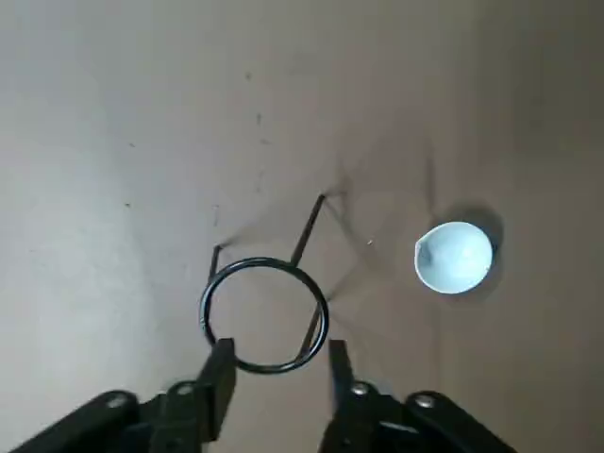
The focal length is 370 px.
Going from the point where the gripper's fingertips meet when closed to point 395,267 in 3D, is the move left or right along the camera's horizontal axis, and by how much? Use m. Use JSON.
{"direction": "right", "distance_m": 0.097}

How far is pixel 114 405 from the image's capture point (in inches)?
3.88

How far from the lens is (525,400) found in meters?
0.382

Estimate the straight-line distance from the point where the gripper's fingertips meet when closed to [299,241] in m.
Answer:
0.195

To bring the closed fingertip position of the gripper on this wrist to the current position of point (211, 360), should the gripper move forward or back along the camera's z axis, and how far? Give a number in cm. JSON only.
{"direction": "back", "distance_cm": 2.7}

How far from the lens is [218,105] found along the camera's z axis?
0.316 meters

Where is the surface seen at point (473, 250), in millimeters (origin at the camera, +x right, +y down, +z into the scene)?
(153, 20, 327)

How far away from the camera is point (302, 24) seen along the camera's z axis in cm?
29.5

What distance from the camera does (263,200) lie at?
337 millimetres

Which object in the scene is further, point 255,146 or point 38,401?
point 38,401

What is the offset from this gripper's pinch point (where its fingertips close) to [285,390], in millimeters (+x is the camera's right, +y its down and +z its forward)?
(-11, 120, 237)

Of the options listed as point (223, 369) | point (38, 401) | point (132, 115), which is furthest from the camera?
point (38, 401)

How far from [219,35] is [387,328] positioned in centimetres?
31.0

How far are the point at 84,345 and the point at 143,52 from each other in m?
0.305

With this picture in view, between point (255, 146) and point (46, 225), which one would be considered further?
point (46, 225)

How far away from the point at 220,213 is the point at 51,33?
0.206 metres

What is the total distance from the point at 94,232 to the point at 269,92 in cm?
21.6

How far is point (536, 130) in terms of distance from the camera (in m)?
0.309

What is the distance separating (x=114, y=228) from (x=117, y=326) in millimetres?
107

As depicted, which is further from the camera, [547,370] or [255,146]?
[547,370]

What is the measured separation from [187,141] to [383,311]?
0.810 feet

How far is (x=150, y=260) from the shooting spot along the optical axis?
1.178ft

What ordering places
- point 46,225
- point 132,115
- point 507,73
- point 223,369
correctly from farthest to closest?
point 46,225 > point 132,115 > point 507,73 > point 223,369

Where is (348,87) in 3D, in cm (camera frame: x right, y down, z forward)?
(3.8, -11.9, 30.7)

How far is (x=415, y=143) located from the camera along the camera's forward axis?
0.317m

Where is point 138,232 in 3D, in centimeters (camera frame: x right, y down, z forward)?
(-15.9, 0.4, 35.2)

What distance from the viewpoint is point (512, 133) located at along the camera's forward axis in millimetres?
311
